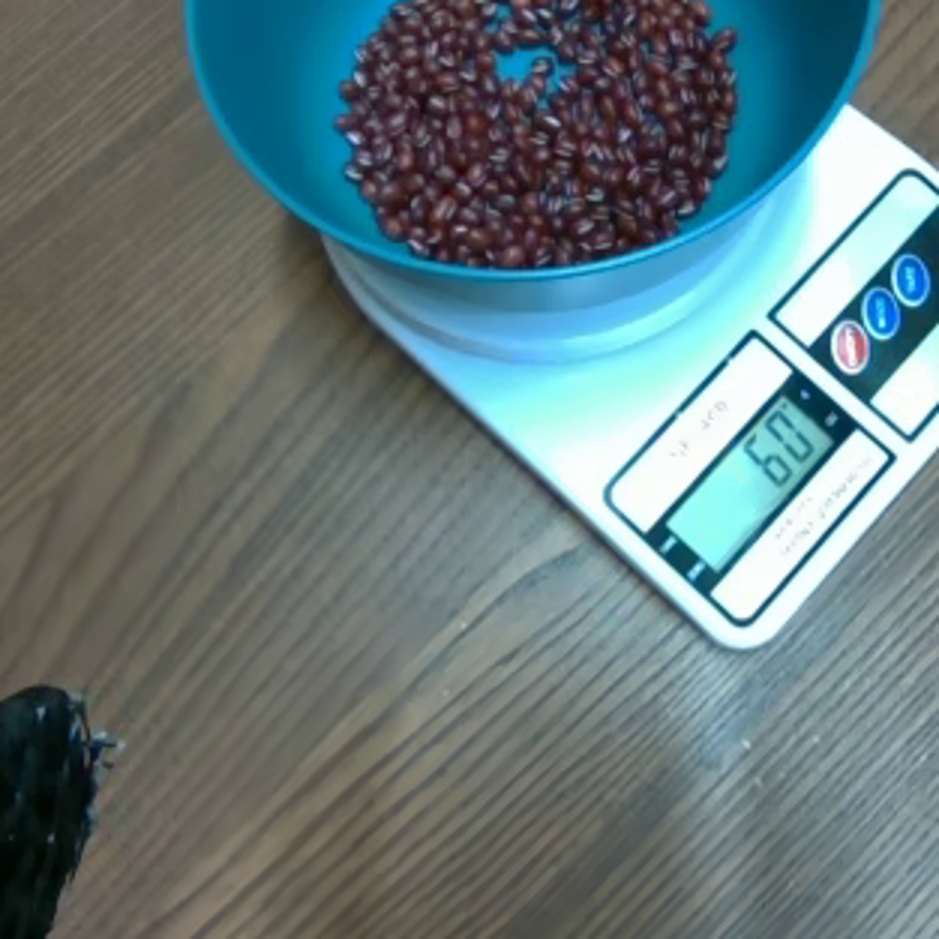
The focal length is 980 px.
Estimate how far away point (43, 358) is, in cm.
32.0
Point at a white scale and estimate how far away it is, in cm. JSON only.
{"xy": [730, 403], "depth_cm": 28.1}
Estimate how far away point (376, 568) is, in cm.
29.4
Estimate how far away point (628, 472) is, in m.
0.277
